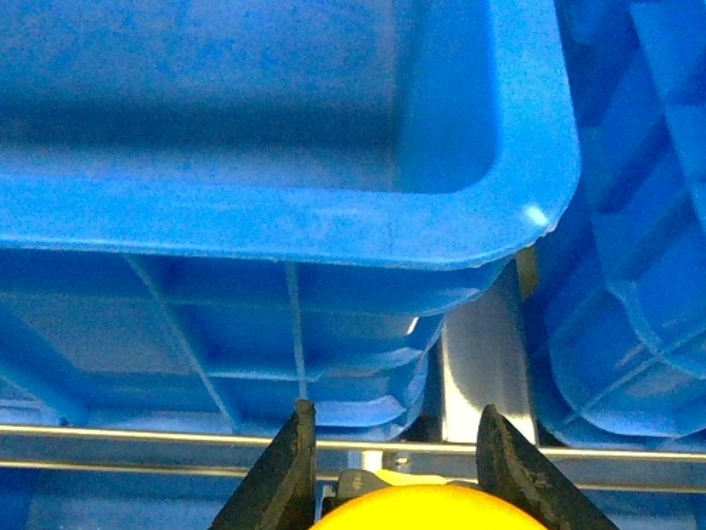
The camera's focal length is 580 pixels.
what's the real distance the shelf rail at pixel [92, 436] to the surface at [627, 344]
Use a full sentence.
The shelf rail at pixel [92, 436] and the surface at [627, 344] are 7.5 in apart.
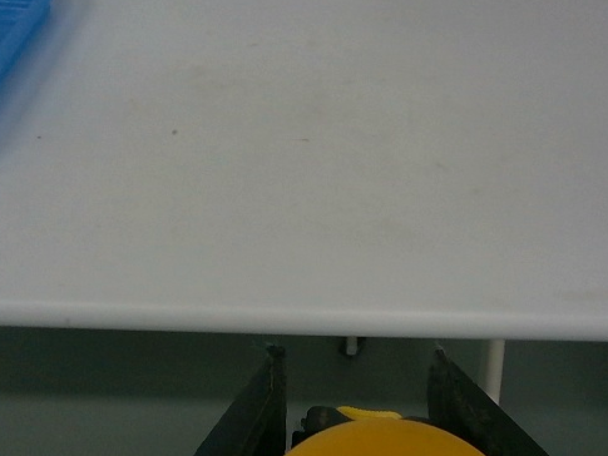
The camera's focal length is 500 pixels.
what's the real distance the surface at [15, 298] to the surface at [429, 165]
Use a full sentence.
The surface at [15, 298] and the surface at [429, 165] are 11.4 in apart.
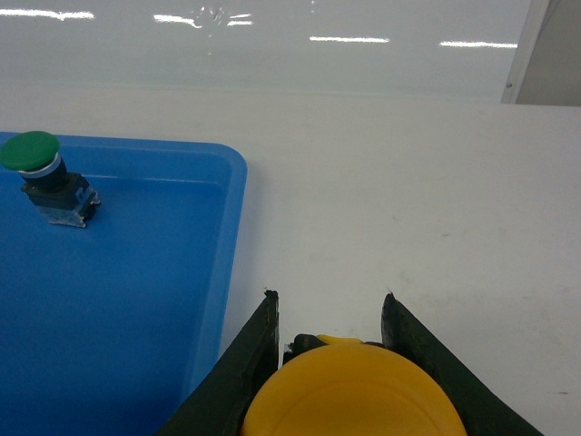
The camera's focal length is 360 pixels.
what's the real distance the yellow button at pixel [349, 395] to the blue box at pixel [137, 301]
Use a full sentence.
The yellow button at pixel [349, 395] and the blue box at pixel [137, 301] are 9.6 in apart.
